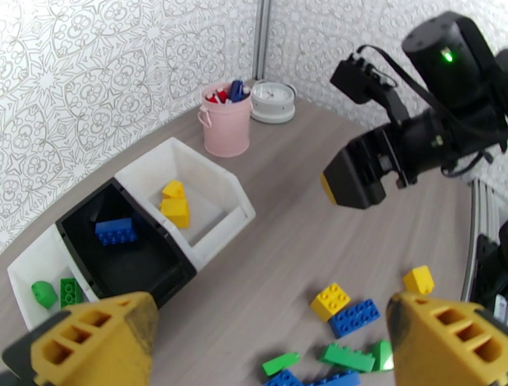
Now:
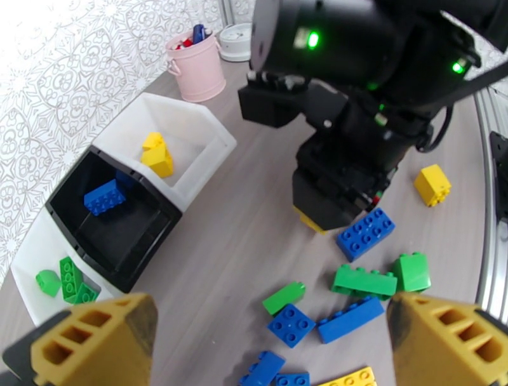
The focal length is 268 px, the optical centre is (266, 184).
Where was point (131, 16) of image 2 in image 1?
[171, 45]
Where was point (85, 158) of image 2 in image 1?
[105, 188]
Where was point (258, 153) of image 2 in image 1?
[271, 227]
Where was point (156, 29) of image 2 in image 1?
[191, 64]
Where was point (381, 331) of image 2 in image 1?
out of view
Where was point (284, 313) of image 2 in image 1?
[281, 376]
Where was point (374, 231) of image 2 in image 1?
[362, 318]
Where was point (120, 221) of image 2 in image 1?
[129, 259]
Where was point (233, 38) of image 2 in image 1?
[264, 97]
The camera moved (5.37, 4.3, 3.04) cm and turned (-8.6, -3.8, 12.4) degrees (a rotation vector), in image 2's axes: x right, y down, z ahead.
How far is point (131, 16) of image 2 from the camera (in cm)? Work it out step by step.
Match in image 1: (171, 45)
Lens distortion: too large to triangulate
Depth ≈ 43.6 cm
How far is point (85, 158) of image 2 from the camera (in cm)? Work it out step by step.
Match in image 1: (105, 188)
Lens distortion: too large to triangulate
Depth ≈ 31.1 cm
